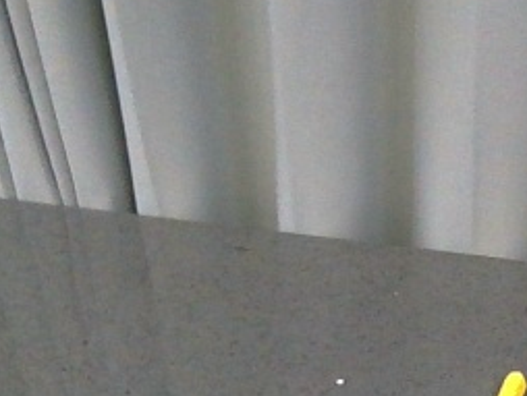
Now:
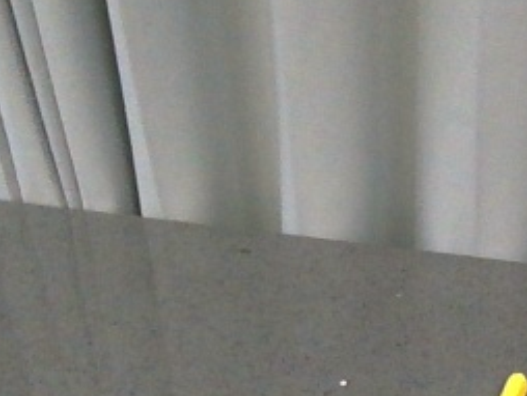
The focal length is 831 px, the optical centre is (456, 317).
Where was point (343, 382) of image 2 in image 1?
[340, 381]
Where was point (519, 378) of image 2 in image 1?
[517, 376]
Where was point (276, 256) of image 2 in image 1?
[273, 253]
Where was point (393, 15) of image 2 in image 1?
[390, 13]
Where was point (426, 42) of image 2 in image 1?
[423, 40]
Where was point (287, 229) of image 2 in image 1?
[284, 226]
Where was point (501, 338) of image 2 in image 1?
[498, 337]
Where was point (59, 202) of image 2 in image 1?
[54, 199]
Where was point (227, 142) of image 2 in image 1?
[223, 140]
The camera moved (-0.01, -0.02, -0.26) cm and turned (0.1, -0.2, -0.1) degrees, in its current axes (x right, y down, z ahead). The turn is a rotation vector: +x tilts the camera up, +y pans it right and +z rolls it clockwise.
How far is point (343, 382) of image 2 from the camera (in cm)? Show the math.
Match in image 1: (340, 381)
Lens distortion: small
Corrected for the turn = (340, 381) rotated by (-0.1, 0.2, 0.1) degrees = (343, 382)
Shift in x = 343 − 343 = 0 px, too small to triangulate
Depth ≈ 56.0 cm
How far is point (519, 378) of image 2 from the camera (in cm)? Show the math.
Match in image 1: (517, 376)
Lens distortion: small
Corrected for the turn = (517, 376) rotated by (-0.1, 0.2, 0.1) degrees = (520, 378)
Shift in x = 520 − 519 = 1 px, too small to triangulate
Depth ≈ 55.2 cm
